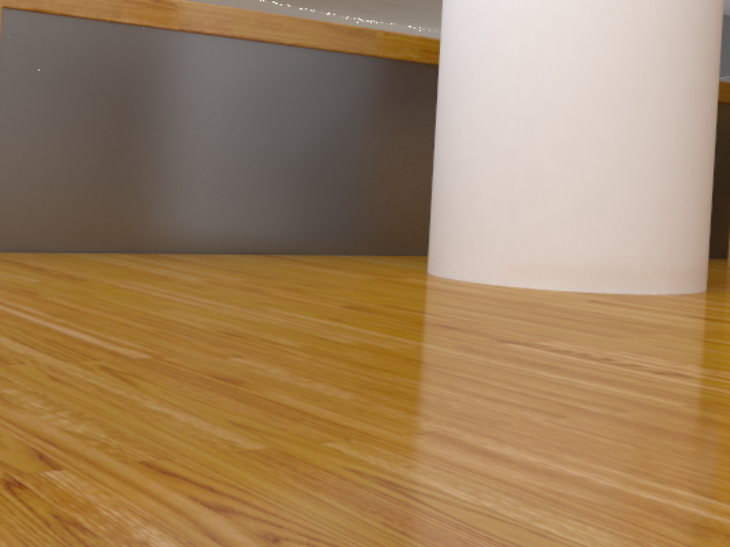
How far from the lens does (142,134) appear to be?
1.94 metres

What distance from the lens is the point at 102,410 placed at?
2.30 feet

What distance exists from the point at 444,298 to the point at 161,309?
1.28 feet

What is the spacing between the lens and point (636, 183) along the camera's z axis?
64.7 inches

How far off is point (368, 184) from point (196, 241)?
1.16 feet

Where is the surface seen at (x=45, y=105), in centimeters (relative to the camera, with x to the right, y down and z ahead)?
(-48, -26, 185)

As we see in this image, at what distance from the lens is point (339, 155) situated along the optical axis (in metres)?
2.16

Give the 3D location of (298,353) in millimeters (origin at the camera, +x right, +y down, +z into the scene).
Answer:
(-51, 62, 955)

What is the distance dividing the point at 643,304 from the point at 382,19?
13.8 meters

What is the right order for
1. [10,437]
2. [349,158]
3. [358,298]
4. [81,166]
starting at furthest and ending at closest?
[349,158] > [81,166] > [358,298] > [10,437]

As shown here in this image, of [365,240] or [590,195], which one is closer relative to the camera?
[590,195]

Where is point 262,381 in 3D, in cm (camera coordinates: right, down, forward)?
(-7, 7, 82)

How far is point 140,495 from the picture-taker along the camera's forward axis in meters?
0.52

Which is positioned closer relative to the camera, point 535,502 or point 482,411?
point 535,502

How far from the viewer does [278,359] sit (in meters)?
0.91

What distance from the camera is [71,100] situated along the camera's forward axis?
6.14 feet

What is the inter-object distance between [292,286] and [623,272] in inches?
18.3

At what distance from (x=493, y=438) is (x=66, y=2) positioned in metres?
1.38

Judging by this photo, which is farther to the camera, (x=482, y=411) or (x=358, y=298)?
(x=358, y=298)

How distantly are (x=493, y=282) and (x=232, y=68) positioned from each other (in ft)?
2.07

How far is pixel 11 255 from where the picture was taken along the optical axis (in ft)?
5.84

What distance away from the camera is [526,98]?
5.42ft

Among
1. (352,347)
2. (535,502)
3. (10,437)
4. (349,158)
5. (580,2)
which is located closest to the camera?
(535,502)
